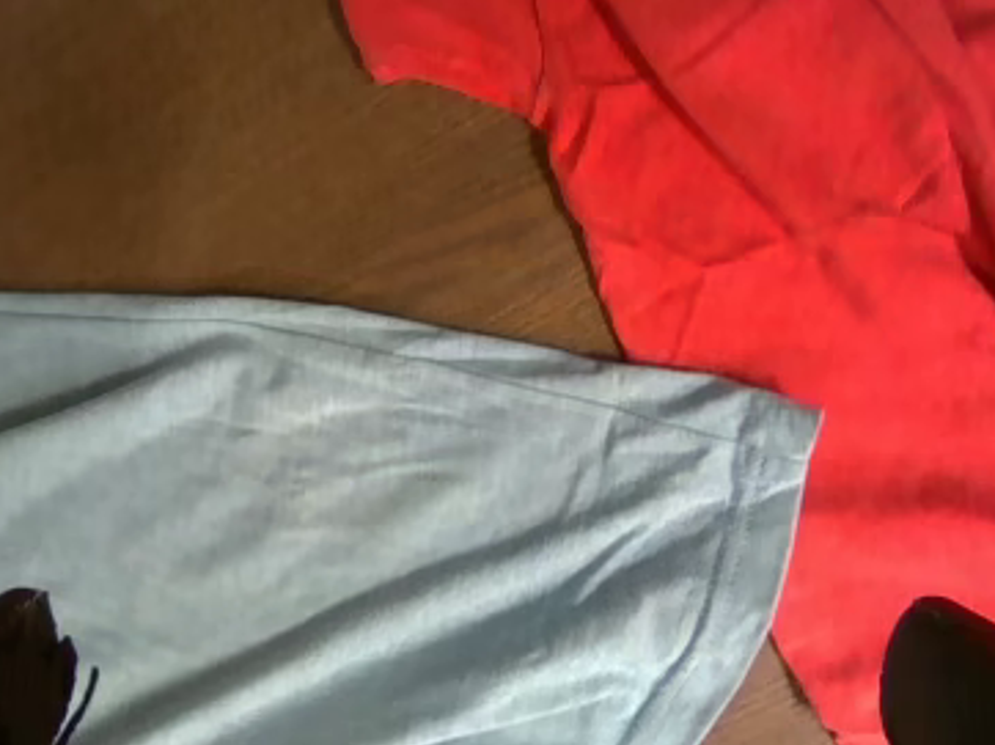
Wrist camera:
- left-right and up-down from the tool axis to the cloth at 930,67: right by 14.5 cm, then up by 2.5 cm
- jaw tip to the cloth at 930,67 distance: 26.6 cm
